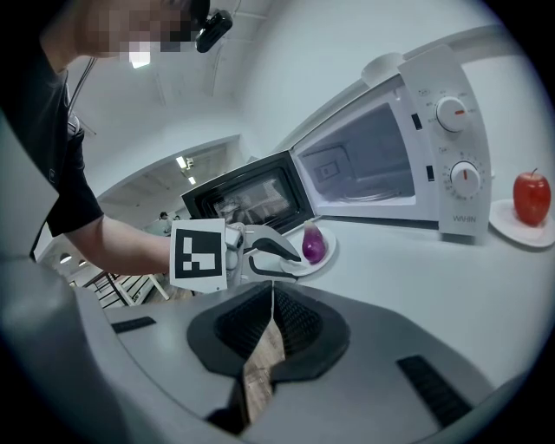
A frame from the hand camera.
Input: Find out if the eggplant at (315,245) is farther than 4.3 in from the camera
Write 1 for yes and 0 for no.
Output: 1
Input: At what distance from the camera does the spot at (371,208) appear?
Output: Looking through the camera, the spot at (371,208) is about 9.9 in away.
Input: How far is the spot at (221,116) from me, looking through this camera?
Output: The distance between the lens and the spot at (221,116) is 80.4 in.
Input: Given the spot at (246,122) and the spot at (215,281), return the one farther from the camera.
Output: Between the spot at (246,122) and the spot at (215,281), the greater distance from the camera belongs to the spot at (246,122).
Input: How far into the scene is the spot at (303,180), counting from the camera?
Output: The spot at (303,180) appears at a camera distance of 16.0 in.
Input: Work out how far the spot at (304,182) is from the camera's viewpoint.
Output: Measured from the camera, the spot at (304,182) is 16.1 in away.
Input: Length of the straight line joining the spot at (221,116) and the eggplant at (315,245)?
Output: From the spot at (221,116) to the eggplant at (315,245) it is 115.7 in.
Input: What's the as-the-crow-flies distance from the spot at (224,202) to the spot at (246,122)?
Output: The spot at (224,202) and the spot at (246,122) sit about 102.9 in from each other.
